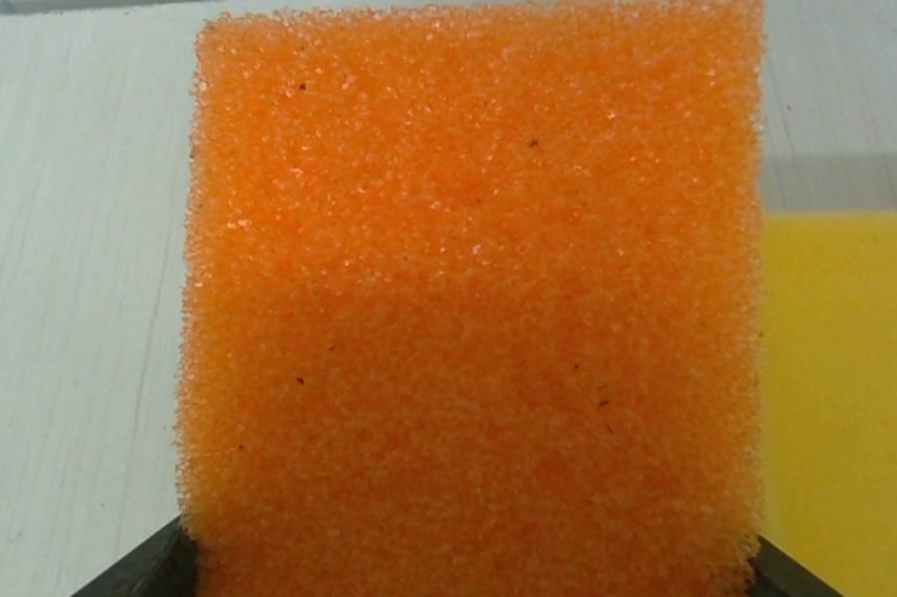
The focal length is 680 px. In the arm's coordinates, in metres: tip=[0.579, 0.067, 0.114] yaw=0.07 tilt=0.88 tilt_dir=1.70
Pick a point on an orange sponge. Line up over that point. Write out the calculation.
Orange sponge: at (467, 335)
Where the gripper would land: (453, 530)
Gap right in the image: about 0.004 m
Gap up in the image: about 0.018 m
Image right, in the arm's axes = (cos(yaw), sin(yaw)) = (cos(0.07), sin(0.07)) = (0.998, 0.070)
Image up, in the arm's axes = (-sin(yaw), cos(yaw)) = (-0.070, 0.998)
Move = gap right * image right + gap up * image up = 0.004 * (0.998, 0.070) + 0.018 * (-0.070, 0.998) = (0.003, 0.018) m
Target = tip + move = (0.579, 0.067) + (0.003, 0.018) = (0.582, 0.085) m
Distance to move = sqrt(0.003^2 + 0.018^2) = 0.018 m
Already lined up (within 0.02 m)? 0.018 < 0.02, so yes
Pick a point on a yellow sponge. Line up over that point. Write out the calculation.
Yellow sponge: at (875, 420)
Where the gripper would land: (453, 530)
Gap right in the image: about 0.070 m
Gap up in the image: about 0.018 m
Image right, in the arm's axes = (cos(yaw), sin(yaw)) = (cos(0.07), sin(0.07)) = (0.998, 0.070)
Image up, in the arm's axes = (-sin(yaw), cos(yaw)) = (-0.070, 0.998)
Move = gap right * image right + gap up * image up = 0.070 * (0.998, 0.070) + 0.018 * (-0.070, 0.998) = (0.069, 0.023) m
Target = tip + move = (0.579, 0.067) + (0.069, 0.023) = (0.648, 0.090) m
Distance to move = sqrt(0.069^2 + 0.023^2) = 0.073 m
Already lined up (within 0.02 m)? 0.073 >= 0.02, so no
